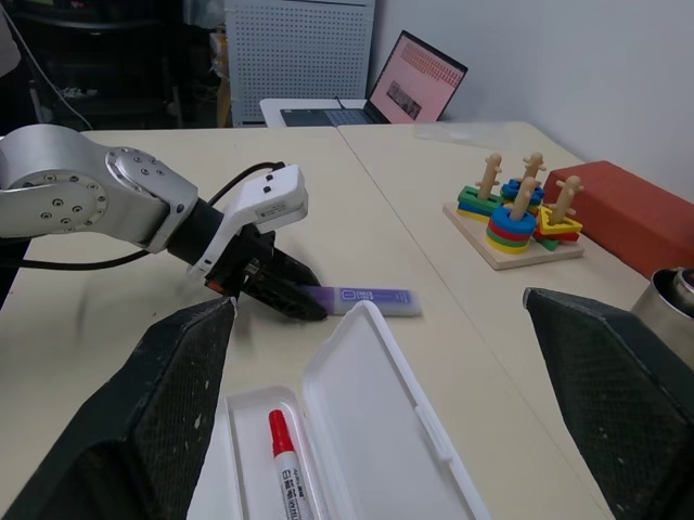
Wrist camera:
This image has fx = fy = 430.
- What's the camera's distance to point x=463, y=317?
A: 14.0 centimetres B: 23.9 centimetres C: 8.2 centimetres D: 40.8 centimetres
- D
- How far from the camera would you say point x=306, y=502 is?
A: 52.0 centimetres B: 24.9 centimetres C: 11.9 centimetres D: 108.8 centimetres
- B
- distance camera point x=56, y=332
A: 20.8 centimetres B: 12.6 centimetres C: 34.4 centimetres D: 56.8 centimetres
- C
